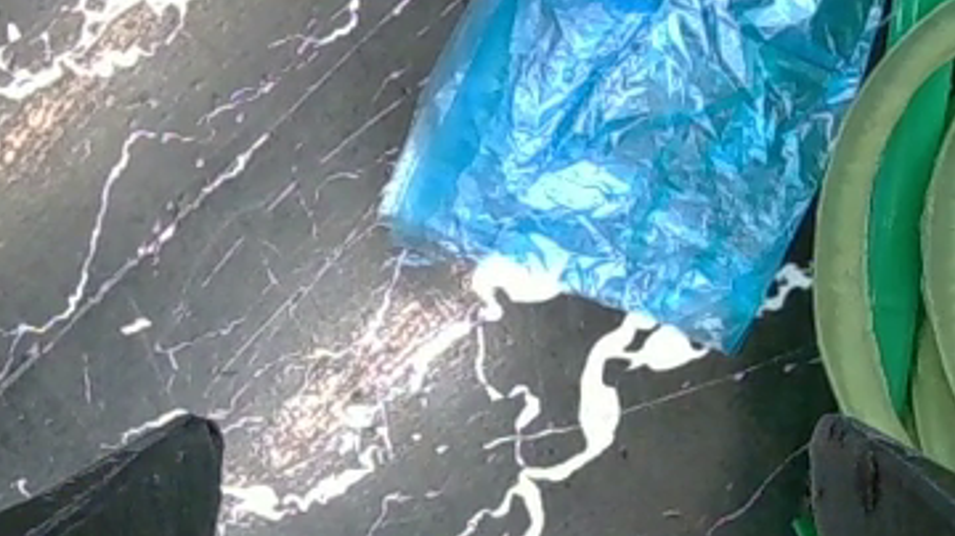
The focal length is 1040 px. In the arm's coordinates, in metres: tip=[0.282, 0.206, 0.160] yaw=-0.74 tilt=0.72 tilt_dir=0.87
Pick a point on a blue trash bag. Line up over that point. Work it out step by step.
Blue trash bag: at (645, 75)
Where the gripper would land: (539, 298)
Error right in the image ≈ 0.029 m
Error up in the image ≈ 0.062 m
Image right, in the arm's axes = (cos(yaw), sin(yaw)) = (cos(-0.74), sin(-0.74)) = (0.738, -0.674)
Image up, in the arm's axes = (-sin(yaw), cos(yaw)) = (0.674, 0.738)
Move = error right × image right + error up × image up = 0.029 × (0.738, -0.674) + 0.062 × (0.674, 0.738) = (0.063, 0.026) m
Goal = tip + move = (0.282, 0.206) + (0.063, 0.026) = (0.345, 0.232) m
Length of the move = √(0.063² + 0.026²) = 0.068 m
Lined up to begin with (within 0.02 m)? 0.068 ≥ 0.02, so no
